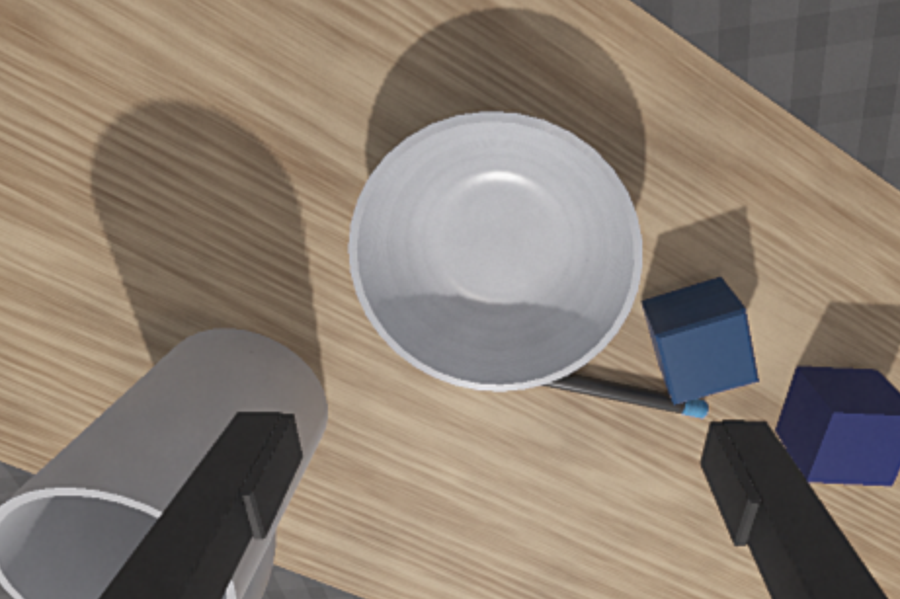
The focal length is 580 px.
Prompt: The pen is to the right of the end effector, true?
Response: yes

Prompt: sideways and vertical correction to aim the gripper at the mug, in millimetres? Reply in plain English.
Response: Slide 115mm left and 57mm down.

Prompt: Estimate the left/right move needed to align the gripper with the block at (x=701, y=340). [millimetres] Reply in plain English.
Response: Should be 75mm right.

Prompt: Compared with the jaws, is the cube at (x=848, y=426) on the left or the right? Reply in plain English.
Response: Right, no doubt.

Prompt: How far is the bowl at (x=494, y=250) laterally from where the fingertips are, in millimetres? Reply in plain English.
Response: 5mm left, approximately.

